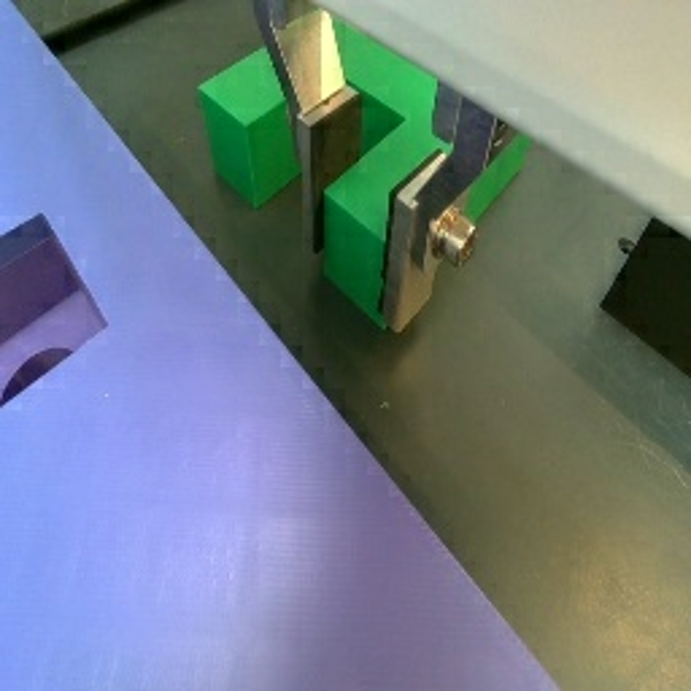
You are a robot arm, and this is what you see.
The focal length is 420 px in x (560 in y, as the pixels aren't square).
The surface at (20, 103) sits 11 cm from the camera.
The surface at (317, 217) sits 15 cm from the camera.
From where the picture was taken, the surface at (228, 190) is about 18 cm away.
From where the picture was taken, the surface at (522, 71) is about 6 cm away.
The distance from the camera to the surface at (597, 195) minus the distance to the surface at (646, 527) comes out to 7 cm.
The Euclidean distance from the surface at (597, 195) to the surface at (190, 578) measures 20 cm.
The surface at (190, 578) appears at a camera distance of 6 cm.
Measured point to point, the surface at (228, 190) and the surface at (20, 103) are 8 cm apart.
